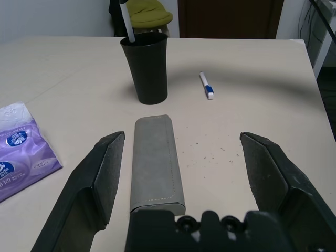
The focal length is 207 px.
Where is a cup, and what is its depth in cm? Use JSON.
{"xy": [145, 67], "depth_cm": 34.5}
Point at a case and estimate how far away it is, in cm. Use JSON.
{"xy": [155, 163], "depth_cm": 24.7}
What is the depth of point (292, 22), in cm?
207.0
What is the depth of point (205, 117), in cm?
35.1
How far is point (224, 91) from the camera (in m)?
0.41
